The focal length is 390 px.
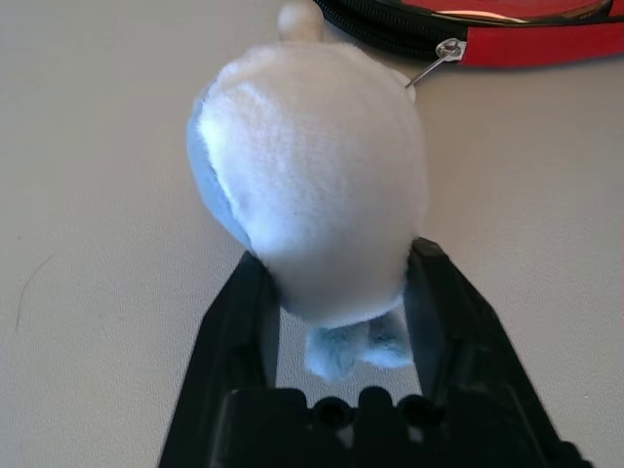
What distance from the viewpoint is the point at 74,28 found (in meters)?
0.190

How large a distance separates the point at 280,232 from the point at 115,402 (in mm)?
99

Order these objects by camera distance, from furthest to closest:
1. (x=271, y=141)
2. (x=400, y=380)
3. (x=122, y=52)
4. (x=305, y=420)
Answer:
(x=122, y=52) > (x=400, y=380) > (x=271, y=141) > (x=305, y=420)

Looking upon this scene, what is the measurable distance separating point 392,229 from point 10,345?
15.0cm

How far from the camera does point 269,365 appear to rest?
8.6 centimetres

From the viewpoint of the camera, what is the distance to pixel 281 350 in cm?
14.2

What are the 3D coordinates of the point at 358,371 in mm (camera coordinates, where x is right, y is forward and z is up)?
(16, 136, -48)

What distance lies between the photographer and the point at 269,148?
0.304 ft

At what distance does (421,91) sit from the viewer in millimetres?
174

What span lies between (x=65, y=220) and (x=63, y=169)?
0.025 metres

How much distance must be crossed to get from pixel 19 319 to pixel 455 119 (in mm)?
197

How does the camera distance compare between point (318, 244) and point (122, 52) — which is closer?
point (318, 244)

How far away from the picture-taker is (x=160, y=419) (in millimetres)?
138

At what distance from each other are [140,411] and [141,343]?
0.95 inches

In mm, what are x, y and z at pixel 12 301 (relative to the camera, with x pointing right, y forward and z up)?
(-118, 151, -26)

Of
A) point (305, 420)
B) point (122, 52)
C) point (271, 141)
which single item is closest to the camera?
point (305, 420)

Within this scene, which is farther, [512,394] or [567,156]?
[567,156]

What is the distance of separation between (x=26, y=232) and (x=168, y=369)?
8.5 centimetres

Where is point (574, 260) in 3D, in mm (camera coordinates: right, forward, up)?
(103, 150, -10)

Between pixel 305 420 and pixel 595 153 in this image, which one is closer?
pixel 305 420

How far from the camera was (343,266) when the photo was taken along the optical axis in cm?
10.0

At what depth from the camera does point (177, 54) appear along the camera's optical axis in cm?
18.4

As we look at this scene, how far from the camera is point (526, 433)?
5.7 centimetres
